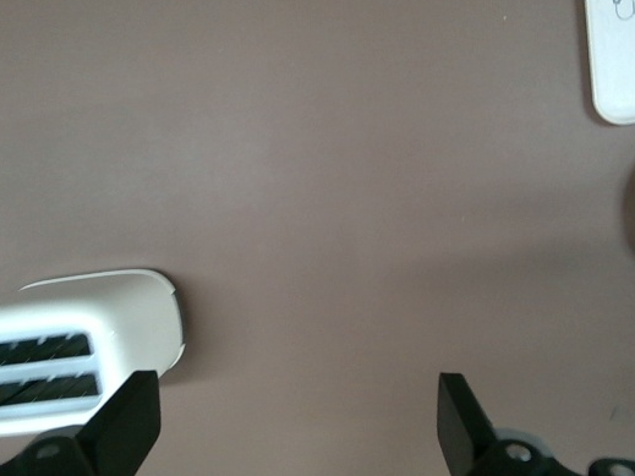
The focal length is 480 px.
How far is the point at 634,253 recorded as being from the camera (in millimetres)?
572

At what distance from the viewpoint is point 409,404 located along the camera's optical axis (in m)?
0.617

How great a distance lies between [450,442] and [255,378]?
0.521 m

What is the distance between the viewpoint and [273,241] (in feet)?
1.976

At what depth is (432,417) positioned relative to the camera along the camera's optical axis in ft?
2.026

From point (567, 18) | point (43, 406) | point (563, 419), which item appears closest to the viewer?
point (43, 406)

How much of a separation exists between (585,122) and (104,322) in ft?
1.903

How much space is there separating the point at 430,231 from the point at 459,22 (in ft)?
0.832

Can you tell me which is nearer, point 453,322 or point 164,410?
point 453,322

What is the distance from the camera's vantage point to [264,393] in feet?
2.066

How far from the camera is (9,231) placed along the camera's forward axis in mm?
626

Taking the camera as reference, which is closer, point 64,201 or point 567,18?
point 567,18

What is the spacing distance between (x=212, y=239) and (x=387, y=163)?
24.0 cm

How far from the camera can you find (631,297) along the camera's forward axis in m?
0.579

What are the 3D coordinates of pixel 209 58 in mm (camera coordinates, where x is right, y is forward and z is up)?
(-133, 578, 222)

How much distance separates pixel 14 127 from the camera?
0.607 m

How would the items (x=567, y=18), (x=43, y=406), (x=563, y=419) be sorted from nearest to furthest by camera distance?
(x=43, y=406) < (x=567, y=18) < (x=563, y=419)

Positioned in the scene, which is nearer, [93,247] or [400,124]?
[400,124]

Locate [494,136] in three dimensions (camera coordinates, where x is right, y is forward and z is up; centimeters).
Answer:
(21.5, 56.5, 12.3)

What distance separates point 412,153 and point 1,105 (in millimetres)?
525

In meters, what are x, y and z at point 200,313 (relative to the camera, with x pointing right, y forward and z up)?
(-0.152, 0.622, -0.098)

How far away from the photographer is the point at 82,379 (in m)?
0.516

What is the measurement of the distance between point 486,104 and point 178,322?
467 mm
